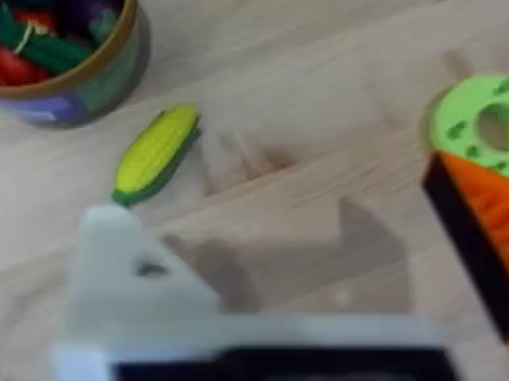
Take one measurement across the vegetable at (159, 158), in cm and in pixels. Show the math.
Physical size ~ 3.7 cm
Opposite edges: (137, 138), (174, 172)
Size in the image = sqrt((174 - 137)**2 + (172 - 138)**2) = 50 px
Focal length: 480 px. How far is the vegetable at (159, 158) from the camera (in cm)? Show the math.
Distance from the camera = focal length * physical size / size in the image = 480 * 3.7 / 50 = 35.5 cm
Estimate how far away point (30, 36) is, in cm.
32.2
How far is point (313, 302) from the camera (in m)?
0.346
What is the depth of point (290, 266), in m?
0.353
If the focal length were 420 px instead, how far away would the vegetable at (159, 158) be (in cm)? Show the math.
Distance from the camera = focal length * physical size / size in the image = 420 * 3.7 / 50 = 31.1 cm
